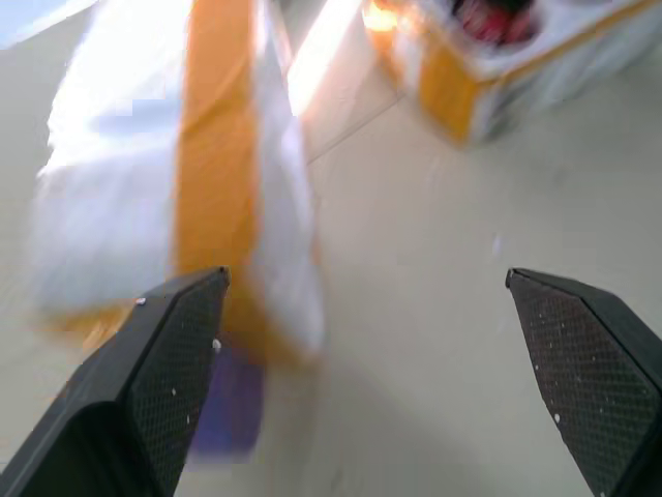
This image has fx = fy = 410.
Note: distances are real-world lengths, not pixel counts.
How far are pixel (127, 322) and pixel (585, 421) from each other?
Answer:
81 millimetres
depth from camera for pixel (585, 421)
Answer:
71 millimetres
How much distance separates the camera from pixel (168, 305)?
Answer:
72 millimetres
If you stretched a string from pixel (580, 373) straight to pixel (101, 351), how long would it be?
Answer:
82 millimetres
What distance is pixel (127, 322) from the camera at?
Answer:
69 millimetres
